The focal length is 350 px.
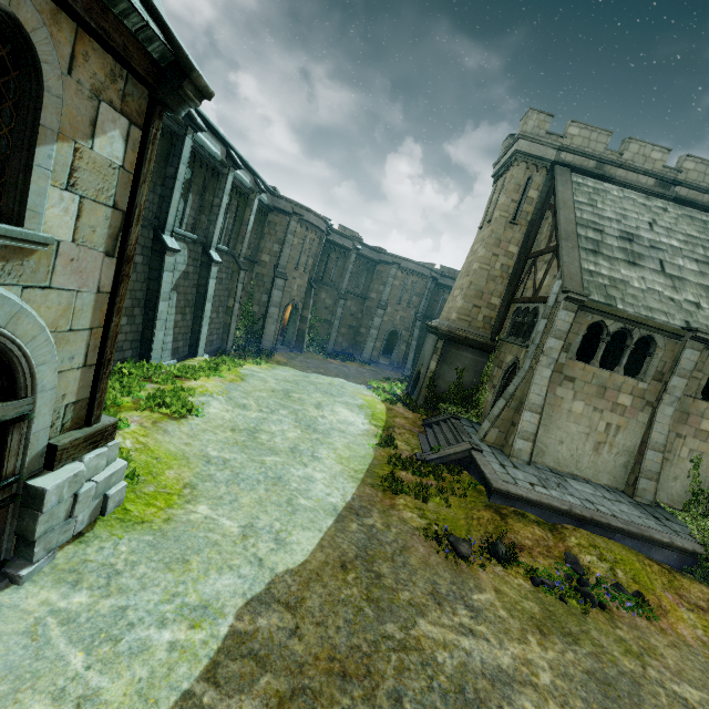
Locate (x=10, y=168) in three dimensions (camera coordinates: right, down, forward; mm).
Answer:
(-3625, -1956, 3736)

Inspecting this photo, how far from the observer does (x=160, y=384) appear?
1248 cm

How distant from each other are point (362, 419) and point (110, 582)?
11317 mm

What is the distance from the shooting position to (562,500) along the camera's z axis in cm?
1133

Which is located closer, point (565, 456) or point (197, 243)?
point (565, 456)

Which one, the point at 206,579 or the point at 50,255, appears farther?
the point at 206,579

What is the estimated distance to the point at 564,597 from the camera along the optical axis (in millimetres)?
8336

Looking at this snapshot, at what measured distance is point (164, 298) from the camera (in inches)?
542

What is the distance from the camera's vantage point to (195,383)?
44.7 ft

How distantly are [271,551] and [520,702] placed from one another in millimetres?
4791

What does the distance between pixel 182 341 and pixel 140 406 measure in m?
7.02

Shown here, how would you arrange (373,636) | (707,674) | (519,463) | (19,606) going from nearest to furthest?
(19,606) → (373,636) → (707,674) → (519,463)

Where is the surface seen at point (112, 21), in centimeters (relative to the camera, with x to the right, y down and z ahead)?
(-274, -376, 401)

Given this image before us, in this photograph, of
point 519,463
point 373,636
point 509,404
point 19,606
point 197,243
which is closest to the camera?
point 19,606

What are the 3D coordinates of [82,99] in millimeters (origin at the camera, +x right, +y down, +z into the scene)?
(-3207, -3011, 4180)

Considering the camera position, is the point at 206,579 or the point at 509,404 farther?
the point at 509,404

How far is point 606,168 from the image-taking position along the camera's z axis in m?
18.0

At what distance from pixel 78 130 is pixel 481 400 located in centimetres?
1794

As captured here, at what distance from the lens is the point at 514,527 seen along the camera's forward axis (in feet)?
33.8

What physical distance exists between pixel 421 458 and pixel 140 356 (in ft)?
38.3

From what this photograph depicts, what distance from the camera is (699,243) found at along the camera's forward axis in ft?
54.7

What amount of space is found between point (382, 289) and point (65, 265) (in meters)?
30.3

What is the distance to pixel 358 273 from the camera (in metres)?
32.8
